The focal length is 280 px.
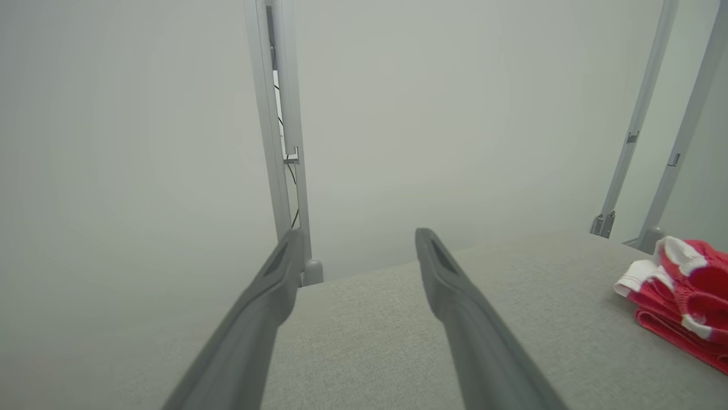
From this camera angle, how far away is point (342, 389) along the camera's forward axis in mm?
220

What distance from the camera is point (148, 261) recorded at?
51.8cm

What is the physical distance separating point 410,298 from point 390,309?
3.4cm

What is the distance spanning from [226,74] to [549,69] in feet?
2.329

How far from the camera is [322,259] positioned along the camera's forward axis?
659 millimetres

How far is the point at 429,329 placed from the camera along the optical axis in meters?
0.276

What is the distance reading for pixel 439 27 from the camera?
54.5cm

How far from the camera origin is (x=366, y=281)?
383 millimetres

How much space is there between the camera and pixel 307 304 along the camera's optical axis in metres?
0.329

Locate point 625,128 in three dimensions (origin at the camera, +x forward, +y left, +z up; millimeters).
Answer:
(798, -778, 263)

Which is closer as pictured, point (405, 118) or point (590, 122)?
point (405, 118)

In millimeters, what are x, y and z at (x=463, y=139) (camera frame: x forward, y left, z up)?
(653, -234, 182)

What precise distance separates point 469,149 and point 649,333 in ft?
1.617

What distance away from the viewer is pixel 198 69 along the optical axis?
44.1 centimetres

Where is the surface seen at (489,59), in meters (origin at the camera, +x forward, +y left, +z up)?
(0.601, -0.276, 0.345)

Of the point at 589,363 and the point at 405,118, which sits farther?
the point at 405,118

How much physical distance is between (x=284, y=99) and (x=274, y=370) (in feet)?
1.456

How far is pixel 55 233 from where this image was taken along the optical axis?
0.451m

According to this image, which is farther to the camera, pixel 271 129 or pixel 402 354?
pixel 271 129

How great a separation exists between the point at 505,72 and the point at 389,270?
537mm

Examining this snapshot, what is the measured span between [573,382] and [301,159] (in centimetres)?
51.3

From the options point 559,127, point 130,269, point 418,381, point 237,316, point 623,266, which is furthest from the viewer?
point 559,127

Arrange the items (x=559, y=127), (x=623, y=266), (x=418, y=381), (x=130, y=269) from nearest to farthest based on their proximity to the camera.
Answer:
(x=418, y=381) < (x=623, y=266) < (x=130, y=269) < (x=559, y=127)
